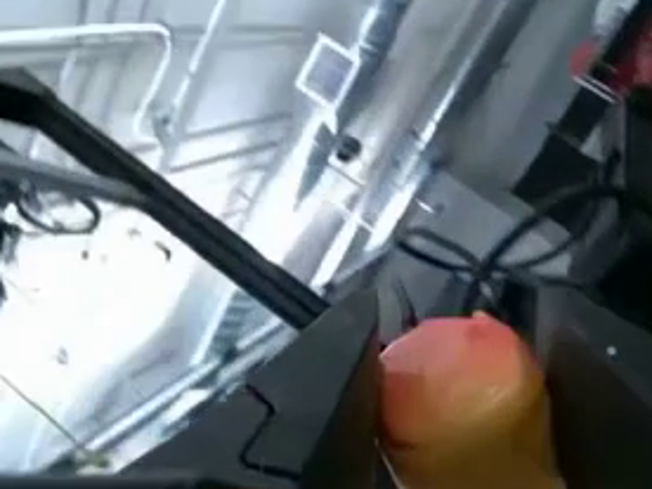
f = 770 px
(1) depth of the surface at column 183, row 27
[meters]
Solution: 3.0
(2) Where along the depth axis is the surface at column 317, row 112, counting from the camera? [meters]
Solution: 4.3
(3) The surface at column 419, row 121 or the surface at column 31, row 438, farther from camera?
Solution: surface at column 419, row 121
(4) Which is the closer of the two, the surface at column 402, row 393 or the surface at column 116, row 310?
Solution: surface at column 402, row 393
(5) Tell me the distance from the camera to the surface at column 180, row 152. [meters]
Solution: 3.5
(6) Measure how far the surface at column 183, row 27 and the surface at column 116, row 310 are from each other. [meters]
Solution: 1.5
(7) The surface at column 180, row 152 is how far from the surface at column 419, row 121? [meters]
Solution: 2.2
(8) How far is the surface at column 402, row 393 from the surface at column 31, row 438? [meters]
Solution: 4.1
